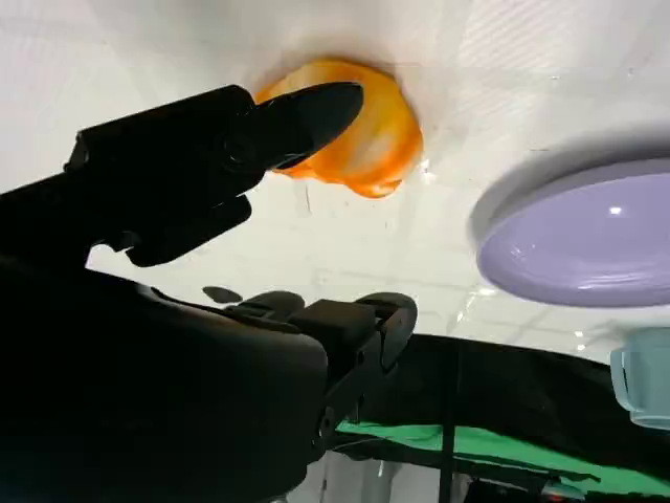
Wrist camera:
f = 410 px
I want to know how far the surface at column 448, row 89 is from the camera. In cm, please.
21.6 centimetres.
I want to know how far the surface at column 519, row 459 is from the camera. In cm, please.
94.1 centimetres.
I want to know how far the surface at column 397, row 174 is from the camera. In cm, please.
22.9 centimetres.
